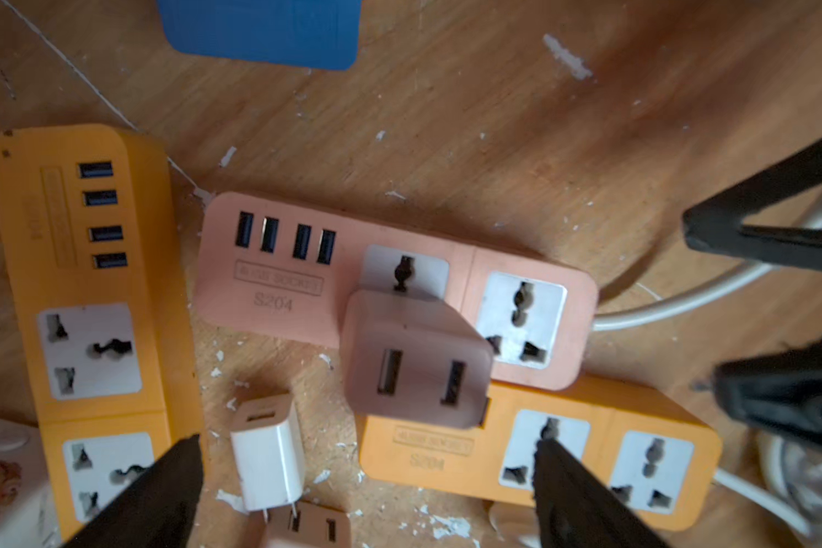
From the hand's current position, the matte pink socket strip is to the left.
From the lens, the matte pink socket strip is about 0.140 meters away.
If you compare the white charger and the mauve plug, the one nearest the gripper jaws is the mauve plug.
